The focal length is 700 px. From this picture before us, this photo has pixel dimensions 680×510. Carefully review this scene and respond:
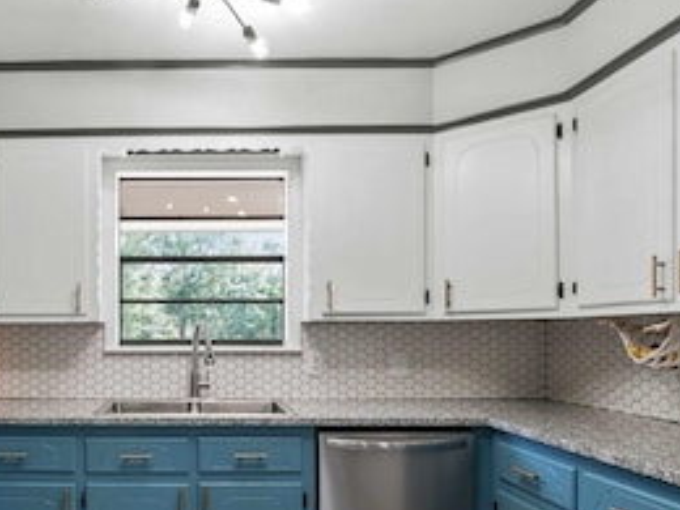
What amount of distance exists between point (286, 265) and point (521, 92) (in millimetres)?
1287

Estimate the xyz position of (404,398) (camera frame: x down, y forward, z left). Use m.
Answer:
(0.72, 3.56, -0.29)

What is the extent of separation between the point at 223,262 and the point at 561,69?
66.3 inches

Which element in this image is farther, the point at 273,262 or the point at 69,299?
the point at 273,262

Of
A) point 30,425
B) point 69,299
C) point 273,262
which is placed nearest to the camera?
point 30,425

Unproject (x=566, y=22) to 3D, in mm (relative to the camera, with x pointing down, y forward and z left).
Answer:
(-904, 3208, -844)

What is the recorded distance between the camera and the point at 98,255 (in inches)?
123

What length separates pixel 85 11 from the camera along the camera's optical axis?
2780 mm

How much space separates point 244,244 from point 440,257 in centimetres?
97

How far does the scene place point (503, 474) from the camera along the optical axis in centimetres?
284

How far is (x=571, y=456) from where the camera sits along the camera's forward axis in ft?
7.91

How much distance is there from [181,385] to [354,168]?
1.33 metres

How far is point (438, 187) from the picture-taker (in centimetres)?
343

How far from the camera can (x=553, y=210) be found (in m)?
3.14

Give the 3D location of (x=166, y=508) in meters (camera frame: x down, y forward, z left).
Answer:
(1.03, 2.66, 0.70)

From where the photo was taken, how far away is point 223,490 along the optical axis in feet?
8.95

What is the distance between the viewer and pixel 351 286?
335 cm

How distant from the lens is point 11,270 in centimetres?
299

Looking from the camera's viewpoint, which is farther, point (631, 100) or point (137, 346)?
point (137, 346)

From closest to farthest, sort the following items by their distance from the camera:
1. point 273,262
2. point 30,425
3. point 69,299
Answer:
point 30,425 < point 69,299 < point 273,262

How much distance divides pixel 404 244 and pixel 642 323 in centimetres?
99

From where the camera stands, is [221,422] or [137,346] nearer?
[221,422]

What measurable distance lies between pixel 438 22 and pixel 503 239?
94 centimetres
